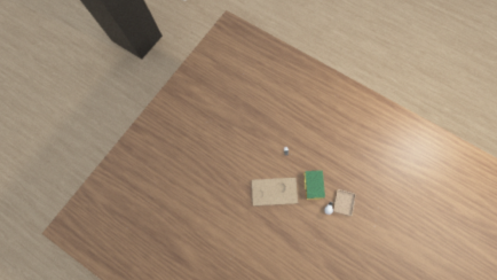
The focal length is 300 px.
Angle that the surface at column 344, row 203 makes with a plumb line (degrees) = 90 deg
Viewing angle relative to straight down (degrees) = 19 deg
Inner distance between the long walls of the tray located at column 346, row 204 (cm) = 6.2 cm
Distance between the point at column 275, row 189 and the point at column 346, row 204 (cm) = 26.1 cm
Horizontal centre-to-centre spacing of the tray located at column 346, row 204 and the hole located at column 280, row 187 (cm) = 23.5 cm
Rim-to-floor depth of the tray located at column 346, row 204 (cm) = 0.8 cm
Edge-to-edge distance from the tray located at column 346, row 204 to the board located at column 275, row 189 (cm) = 12.8 cm
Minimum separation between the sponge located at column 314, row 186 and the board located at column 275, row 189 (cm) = 3.1 cm
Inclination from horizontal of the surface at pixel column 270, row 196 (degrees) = 1 deg
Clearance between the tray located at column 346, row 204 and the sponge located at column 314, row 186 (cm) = 4.1 cm
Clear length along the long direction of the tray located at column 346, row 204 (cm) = 7.7 cm
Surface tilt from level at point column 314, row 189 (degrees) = 0 deg
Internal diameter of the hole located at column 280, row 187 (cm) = 3.7 cm
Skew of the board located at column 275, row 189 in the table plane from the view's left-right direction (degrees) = 2 deg
